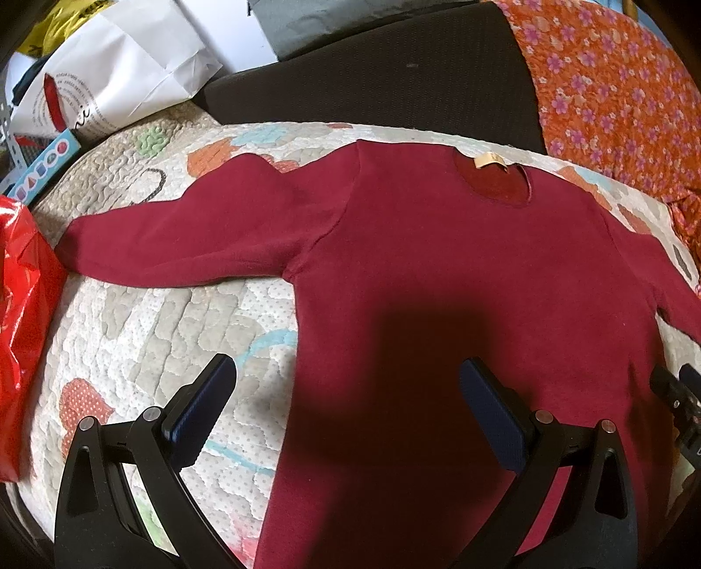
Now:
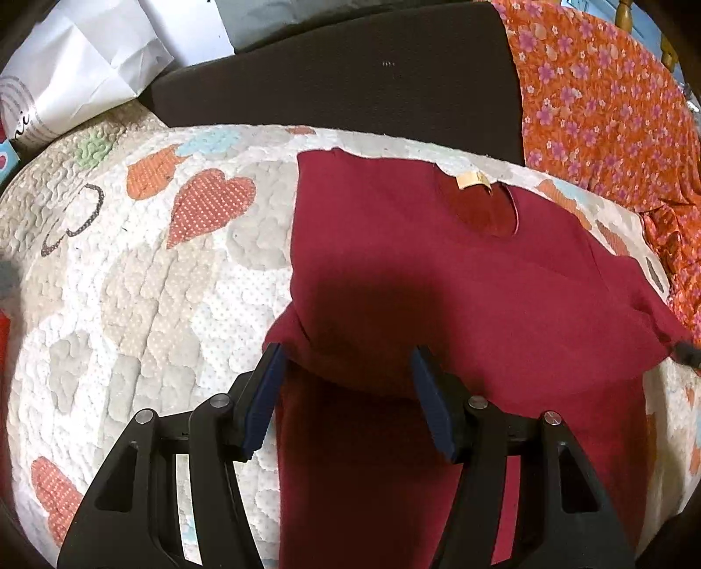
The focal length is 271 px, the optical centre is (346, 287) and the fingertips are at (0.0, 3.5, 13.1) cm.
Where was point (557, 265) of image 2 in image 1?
[572, 235]
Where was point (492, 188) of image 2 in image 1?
[508, 168]
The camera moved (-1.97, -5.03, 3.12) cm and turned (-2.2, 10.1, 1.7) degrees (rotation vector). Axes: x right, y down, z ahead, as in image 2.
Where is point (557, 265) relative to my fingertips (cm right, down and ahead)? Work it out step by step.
Match in image 1: (572, 235)
Lens distortion: too large to triangulate
Estimated depth ≈ 20.7 cm
Right of the camera ≈ 20.8 cm
Down from the camera ≈ -2.1 cm
From the fingertips = (right, down, depth) - fingertips = (20.8, -2.1, 20.7) - (0.0, 3.5, 13.1) = (20.8, -5.6, 7.6) cm
Between the fingers? no
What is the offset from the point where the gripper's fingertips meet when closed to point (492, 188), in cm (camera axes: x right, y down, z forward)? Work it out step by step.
Match in image 1: (508, 168)
Lens distortion: too large to triangulate
Estimated depth ≈ 25.8 cm
Right of the camera ≈ 16.3 cm
Down from the camera ≈ -11.0 cm
From the fingertips = (right, down, depth) - fingertips = (16.3, -11.0, 25.8) - (0.0, 3.5, 13.1) = (16.3, -14.5, 12.7) cm
Between the fingers? no
